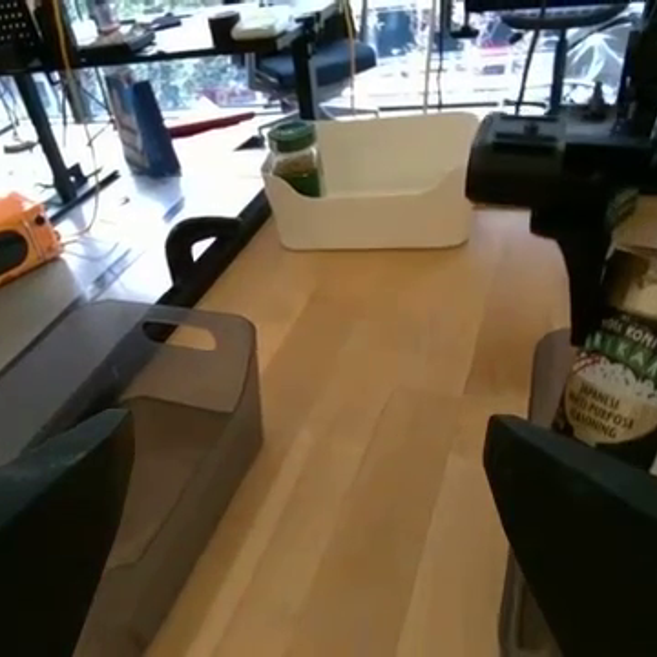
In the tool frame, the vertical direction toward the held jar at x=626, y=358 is down.
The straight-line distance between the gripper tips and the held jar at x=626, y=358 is 19.4 cm.
